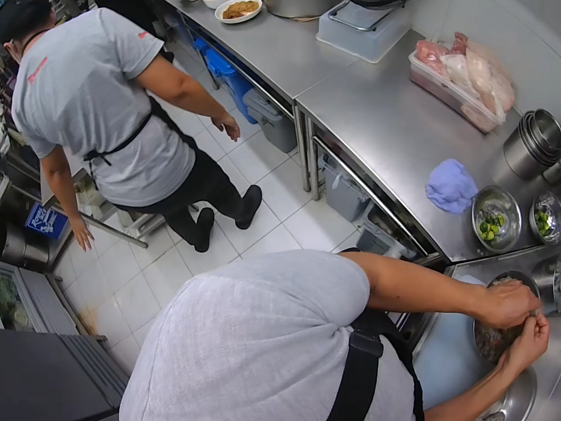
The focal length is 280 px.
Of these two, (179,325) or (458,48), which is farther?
(458,48)

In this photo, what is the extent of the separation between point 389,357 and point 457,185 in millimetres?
570

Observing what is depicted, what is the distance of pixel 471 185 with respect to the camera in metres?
0.608

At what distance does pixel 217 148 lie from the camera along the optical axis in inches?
72.42

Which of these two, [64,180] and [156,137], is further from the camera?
[64,180]

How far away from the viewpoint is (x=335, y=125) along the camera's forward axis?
78.2cm

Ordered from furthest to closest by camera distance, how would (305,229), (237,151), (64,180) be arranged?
(237,151), (305,229), (64,180)

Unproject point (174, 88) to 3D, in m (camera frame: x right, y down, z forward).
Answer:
(-0.255, -0.290, 0.576)

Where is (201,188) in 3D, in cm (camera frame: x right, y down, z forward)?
(-30.6, -8.4, 102.8)

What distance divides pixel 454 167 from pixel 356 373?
0.653 meters

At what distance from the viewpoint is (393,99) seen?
2.632 ft

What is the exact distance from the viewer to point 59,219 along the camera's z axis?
157.8cm

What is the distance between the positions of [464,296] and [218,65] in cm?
150.5

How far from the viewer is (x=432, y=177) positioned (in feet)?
2.058

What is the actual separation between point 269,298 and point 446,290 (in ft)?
1.024

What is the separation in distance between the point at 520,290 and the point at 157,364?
1.659 ft

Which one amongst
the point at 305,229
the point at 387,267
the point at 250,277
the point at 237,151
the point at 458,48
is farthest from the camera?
the point at 237,151

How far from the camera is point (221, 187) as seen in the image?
1138mm

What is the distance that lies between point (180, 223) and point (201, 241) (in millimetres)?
266

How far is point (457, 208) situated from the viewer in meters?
0.616

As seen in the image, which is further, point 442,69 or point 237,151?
point 237,151

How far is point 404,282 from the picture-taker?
34.4 cm

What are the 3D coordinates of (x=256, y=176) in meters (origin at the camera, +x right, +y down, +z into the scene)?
(-0.150, -0.209, 1.701)
